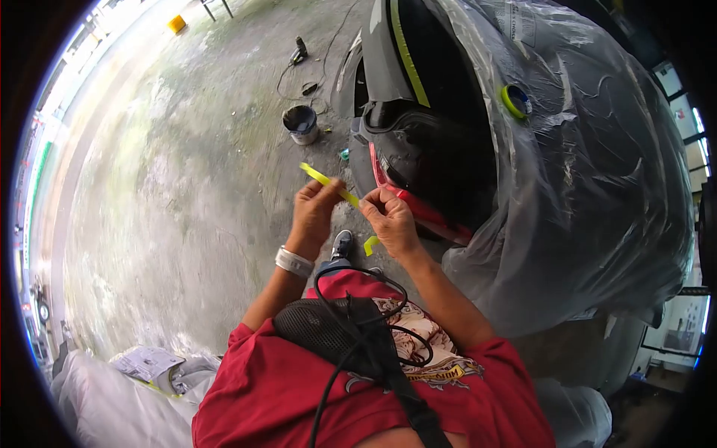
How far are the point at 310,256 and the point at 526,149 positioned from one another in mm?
466

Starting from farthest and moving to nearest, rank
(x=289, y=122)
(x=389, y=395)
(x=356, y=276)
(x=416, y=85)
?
1. (x=289, y=122)
2. (x=356, y=276)
3. (x=416, y=85)
4. (x=389, y=395)

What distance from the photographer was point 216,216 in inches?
55.12

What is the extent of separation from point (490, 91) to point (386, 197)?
307 mm

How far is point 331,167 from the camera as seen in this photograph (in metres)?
1.487

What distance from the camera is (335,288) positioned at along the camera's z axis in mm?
597

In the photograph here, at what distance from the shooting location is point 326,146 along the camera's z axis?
4.950ft

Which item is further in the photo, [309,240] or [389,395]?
[309,240]

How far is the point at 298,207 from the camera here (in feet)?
1.218

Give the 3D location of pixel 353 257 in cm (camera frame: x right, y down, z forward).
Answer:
(-7.4, 15.1, 141.4)

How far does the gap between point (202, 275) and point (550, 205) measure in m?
1.878

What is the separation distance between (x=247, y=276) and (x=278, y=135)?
1019 mm

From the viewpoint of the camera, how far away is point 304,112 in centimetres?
132.1

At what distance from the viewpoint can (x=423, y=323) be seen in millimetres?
360

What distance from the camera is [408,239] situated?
0.351m

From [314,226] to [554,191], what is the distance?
0.497 m

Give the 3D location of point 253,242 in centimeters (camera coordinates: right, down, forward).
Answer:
(-75.0, 6.7, 142.1)

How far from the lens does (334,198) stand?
0.387m

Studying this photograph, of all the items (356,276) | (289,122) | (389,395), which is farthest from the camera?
(289,122)

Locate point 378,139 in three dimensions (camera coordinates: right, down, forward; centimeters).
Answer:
(3.4, -23.8, 55.3)

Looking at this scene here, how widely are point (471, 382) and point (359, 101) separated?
66.2cm

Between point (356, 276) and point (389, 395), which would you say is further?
point (356, 276)
